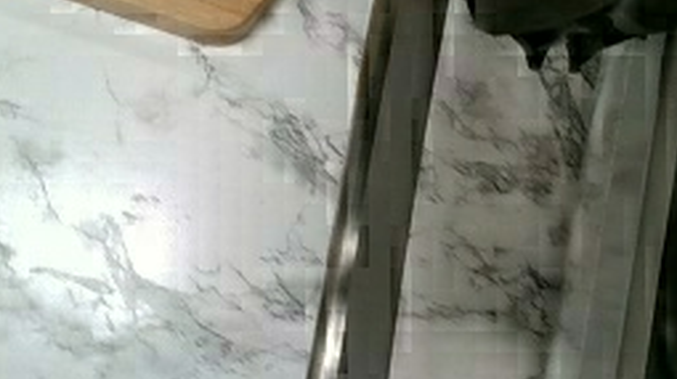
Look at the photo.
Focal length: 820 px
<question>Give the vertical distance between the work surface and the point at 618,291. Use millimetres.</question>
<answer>~48 millimetres</answer>
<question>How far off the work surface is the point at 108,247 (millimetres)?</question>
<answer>~0 millimetres</answer>
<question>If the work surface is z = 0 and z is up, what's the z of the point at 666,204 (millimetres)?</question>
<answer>~51 millimetres</answer>
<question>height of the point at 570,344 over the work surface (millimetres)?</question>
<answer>~37 millimetres</answer>
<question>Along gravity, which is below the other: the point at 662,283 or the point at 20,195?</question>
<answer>the point at 20,195</answer>
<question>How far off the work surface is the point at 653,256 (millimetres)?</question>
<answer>~53 millimetres</answer>
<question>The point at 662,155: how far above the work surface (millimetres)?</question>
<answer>~48 millimetres</answer>
